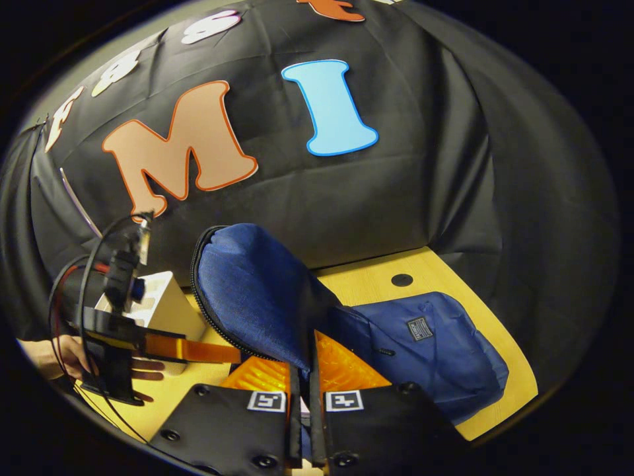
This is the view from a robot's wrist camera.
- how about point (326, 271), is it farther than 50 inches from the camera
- no
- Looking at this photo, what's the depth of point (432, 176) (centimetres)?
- around 47.2 centimetres
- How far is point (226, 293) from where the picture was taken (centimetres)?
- around 9.7 centimetres
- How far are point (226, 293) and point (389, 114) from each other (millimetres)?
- around 505 millimetres
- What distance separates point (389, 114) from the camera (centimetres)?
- around 38.8 centimetres
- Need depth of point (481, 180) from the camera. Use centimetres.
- around 44.4 centimetres
